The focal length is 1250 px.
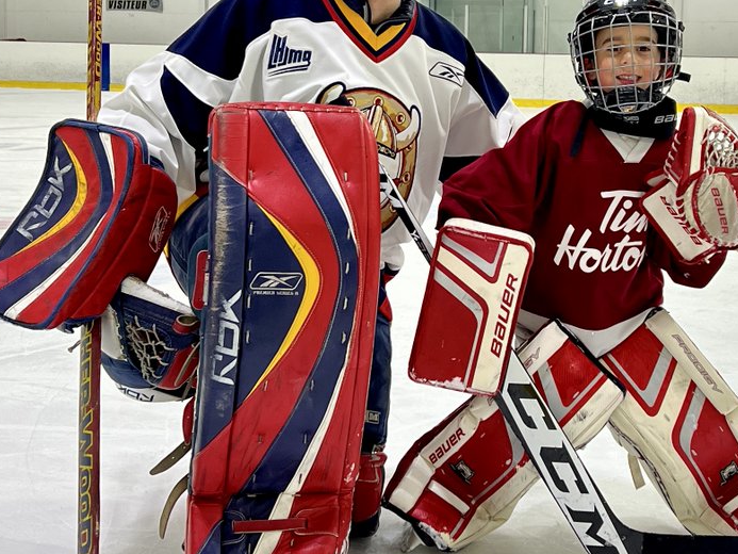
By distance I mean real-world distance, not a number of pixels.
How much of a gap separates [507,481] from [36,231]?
0.72 metres

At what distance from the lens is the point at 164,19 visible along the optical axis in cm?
1660

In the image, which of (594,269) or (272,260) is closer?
(272,260)

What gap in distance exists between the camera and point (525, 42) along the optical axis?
12763mm

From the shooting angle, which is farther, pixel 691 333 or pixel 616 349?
pixel 691 333

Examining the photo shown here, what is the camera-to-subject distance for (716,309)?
3219 mm

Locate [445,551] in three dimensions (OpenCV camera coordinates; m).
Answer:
(0.10, 0.36, 1.67)

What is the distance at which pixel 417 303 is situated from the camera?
337 centimetres

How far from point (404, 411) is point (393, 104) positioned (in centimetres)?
76

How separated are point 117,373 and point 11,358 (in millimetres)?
1225

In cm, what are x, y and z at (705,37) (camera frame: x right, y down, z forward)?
(396, -282, 1448)

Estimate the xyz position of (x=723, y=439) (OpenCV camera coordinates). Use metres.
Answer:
(0.48, 0.22, 1.70)

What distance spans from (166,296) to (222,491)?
0.71ft

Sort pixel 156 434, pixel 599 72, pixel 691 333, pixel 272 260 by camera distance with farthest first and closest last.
pixel 691 333, pixel 156 434, pixel 599 72, pixel 272 260

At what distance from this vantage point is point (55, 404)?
232 cm

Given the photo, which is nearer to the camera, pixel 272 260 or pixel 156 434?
pixel 272 260

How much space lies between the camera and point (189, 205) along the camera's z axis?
5.56 feet

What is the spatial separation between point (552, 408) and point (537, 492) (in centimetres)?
34

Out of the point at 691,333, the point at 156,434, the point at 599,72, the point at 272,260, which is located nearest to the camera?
the point at 272,260

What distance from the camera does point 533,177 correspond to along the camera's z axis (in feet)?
5.53

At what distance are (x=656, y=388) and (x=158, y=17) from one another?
51.3 ft

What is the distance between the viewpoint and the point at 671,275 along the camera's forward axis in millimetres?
1805

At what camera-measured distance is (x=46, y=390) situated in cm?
241
